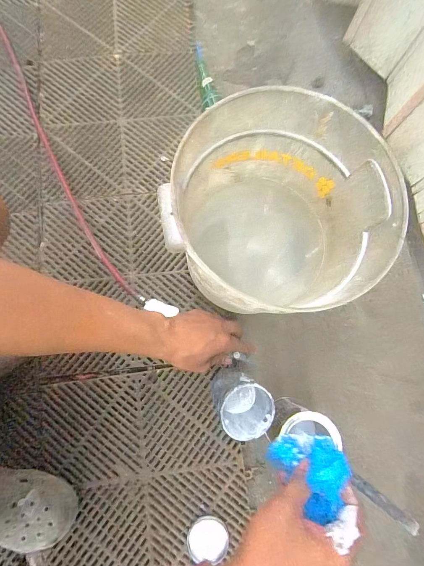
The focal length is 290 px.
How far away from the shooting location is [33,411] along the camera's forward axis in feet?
1.927

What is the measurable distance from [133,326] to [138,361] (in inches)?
11.69

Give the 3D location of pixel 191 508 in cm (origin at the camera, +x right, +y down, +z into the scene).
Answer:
(-4.1, 44.2, 56.3)

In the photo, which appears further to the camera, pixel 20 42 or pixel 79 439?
pixel 20 42

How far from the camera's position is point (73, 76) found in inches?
29.18

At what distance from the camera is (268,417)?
427 millimetres

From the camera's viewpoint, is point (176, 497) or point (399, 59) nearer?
point (176, 497)

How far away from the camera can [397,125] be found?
0.623m

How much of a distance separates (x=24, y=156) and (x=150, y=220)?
0.343m

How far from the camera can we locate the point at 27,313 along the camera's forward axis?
269 mm

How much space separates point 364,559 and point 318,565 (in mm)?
515

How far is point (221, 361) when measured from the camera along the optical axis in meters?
0.463

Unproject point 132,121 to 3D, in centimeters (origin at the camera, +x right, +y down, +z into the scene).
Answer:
(-19.9, -40.5, 72.0)

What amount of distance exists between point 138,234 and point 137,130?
26.9cm

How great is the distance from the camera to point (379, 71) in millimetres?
685

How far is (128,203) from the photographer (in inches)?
26.67

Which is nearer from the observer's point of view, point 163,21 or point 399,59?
point 399,59

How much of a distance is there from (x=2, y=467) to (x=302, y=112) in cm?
81.1

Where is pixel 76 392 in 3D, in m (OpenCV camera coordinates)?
(-0.283, 0.228, 0.599)

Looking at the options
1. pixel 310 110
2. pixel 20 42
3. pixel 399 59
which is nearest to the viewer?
pixel 310 110

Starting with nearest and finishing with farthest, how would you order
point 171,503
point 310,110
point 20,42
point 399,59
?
1. point 310,110
2. point 171,503
3. point 399,59
4. point 20,42

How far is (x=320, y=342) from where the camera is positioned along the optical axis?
2.106ft

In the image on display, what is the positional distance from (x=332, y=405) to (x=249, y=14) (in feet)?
3.470
